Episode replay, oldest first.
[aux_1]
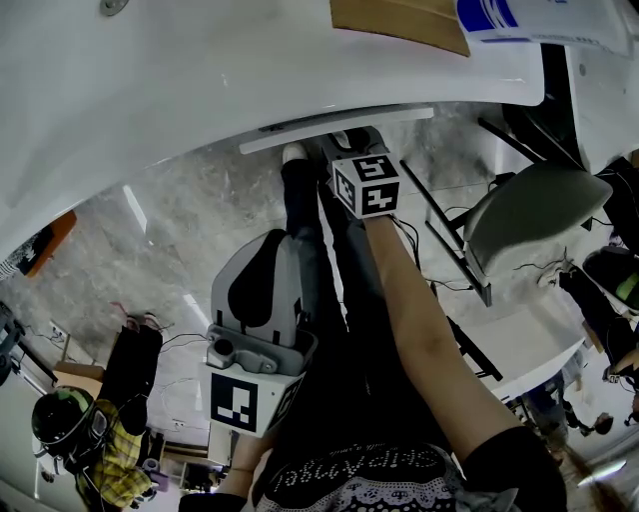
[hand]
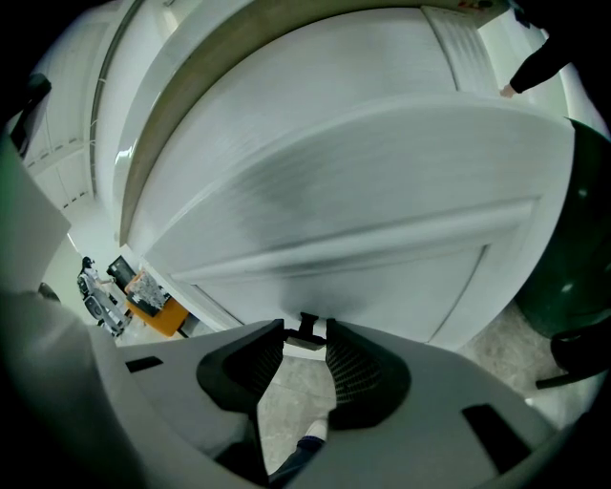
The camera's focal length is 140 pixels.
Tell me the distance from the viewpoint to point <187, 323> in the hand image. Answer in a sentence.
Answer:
As far as I can tell, point <187, 323> in the hand image is 87.7cm from the camera.
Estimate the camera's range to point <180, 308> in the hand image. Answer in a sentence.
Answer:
The picture puts point <180, 308> in the hand image at a depth of 77.5cm.
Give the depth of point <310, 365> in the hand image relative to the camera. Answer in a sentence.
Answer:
As far as I can tell, point <310, 365> in the hand image is 48.6cm from the camera.
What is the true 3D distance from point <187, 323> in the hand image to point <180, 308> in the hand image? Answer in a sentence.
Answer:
In the real scene, point <187, 323> in the hand image and point <180, 308> in the hand image are separated by 21.6cm, point to point.
